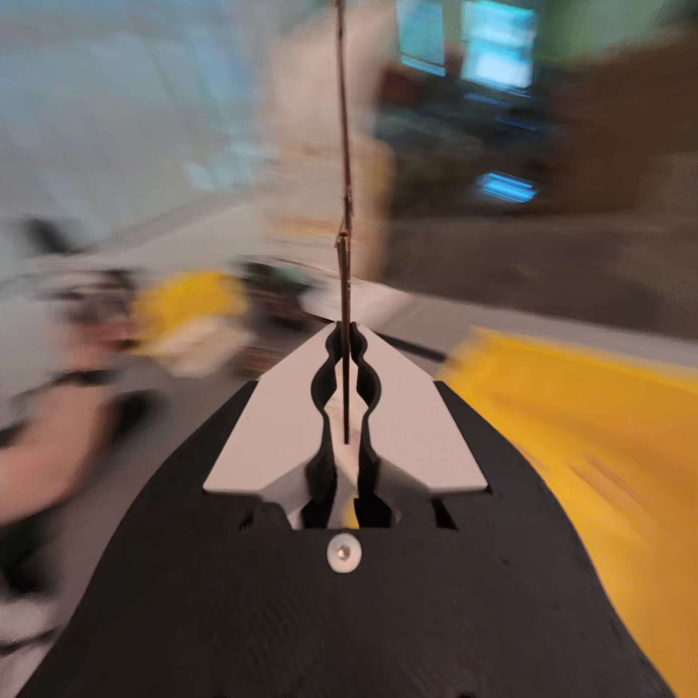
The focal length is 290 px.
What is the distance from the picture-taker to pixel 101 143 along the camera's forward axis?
2363mm

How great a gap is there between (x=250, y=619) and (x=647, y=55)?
275.1cm

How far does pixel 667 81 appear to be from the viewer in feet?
5.196

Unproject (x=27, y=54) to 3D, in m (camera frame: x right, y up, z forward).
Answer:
(-2.190, 2.002, 1.992)

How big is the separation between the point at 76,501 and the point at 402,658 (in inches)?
25.66

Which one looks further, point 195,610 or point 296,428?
point 296,428

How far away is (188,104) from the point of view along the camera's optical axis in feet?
8.803

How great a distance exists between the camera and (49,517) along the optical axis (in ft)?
1.514

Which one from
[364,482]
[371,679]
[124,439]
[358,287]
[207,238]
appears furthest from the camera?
[207,238]

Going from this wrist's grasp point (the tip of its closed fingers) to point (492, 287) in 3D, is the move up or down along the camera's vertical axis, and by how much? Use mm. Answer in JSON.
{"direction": "up", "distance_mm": 376}

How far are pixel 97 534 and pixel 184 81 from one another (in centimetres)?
361.8

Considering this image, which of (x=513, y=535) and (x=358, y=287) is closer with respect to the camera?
(x=513, y=535)

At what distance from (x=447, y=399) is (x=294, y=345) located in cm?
57.6

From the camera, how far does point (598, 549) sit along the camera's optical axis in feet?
0.878

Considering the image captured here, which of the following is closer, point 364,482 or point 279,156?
point 364,482

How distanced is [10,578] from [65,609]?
135mm

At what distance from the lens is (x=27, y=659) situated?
0.343m

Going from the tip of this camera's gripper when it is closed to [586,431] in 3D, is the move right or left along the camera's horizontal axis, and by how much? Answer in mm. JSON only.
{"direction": "right", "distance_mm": 284}

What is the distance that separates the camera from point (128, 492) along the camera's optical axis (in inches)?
18.00

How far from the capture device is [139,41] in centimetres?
235.3

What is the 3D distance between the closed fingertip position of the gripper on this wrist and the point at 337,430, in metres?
0.318

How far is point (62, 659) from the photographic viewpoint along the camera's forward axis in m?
0.042

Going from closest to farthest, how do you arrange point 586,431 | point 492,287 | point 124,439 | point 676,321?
point 586,431, point 124,439, point 676,321, point 492,287

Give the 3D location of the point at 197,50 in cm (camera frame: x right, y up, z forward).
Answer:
(-135.1, 266.7, 261.9)

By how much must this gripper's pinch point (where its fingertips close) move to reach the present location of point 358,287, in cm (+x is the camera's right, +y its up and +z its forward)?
(2.5, 14.5, 60.1)

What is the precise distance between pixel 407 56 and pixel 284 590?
5.072 meters

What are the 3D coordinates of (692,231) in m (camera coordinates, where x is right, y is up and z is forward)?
(2.043, 0.697, 1.741)
